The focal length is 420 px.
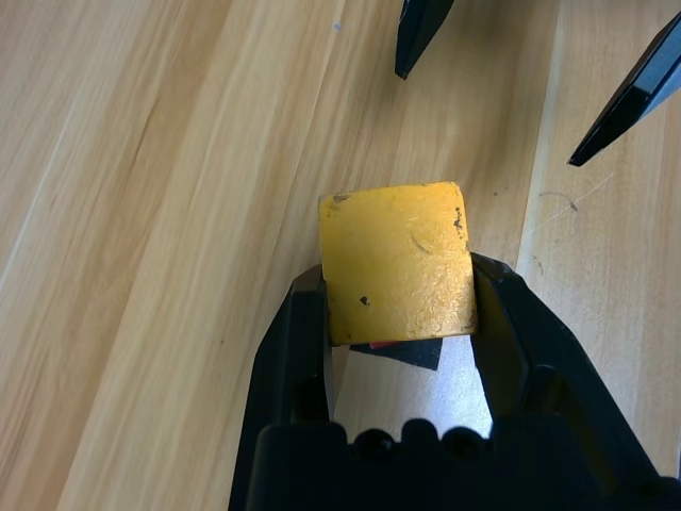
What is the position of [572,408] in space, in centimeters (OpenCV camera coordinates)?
(4.0, 2.6, 7.3)

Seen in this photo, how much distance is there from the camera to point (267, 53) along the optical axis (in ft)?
0.89

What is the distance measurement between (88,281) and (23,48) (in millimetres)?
175

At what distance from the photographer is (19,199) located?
0.27 meters

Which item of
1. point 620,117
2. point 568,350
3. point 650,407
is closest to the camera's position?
point 568,350

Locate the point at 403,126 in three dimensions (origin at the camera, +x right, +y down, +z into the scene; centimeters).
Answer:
(3.8, -8.1, 25.5)

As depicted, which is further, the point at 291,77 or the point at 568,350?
the point at 291,77

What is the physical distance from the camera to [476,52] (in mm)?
257

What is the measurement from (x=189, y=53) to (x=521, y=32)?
0.21 meters

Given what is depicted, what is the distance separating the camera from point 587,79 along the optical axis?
24.7 cm

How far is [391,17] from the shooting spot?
0.27 metres

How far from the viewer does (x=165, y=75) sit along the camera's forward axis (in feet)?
0.90

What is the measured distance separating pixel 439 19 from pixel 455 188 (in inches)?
3.89

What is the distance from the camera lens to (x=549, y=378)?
78 mm

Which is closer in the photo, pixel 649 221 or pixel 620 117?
pixel 620 117

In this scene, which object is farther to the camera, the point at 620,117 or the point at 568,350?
the point at 620,117

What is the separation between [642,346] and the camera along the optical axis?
0.22 m

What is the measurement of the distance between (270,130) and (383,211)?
0.17 meters

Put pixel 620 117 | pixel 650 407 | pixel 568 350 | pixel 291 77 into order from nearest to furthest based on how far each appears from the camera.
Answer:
pixel 568 350 < pixel 620 117 < pixel 650 407 < pixel 291 77

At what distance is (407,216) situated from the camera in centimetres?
11.3

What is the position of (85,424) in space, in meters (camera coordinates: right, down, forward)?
(-0.144, 0.093, 0.236)

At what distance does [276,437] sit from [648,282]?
23.7 centimetres

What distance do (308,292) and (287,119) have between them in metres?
0.19
